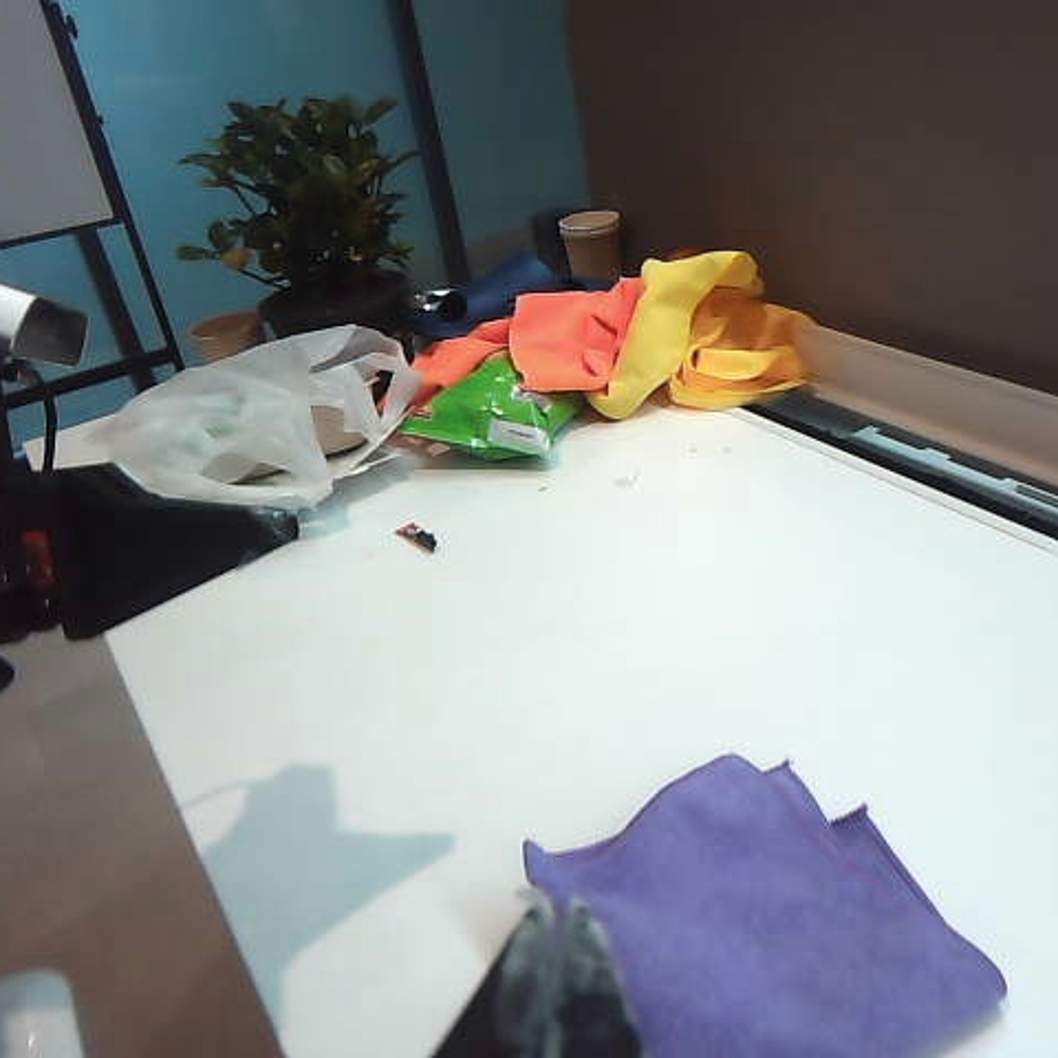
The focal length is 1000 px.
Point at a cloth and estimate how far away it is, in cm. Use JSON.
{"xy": [567, 336], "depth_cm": 97.8}
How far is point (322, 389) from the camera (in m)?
0.854
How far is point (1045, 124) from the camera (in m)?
0.718
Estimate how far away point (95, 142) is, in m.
2.418
